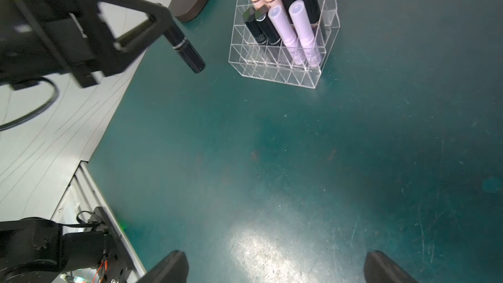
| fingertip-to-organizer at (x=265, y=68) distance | 297 millimetres |
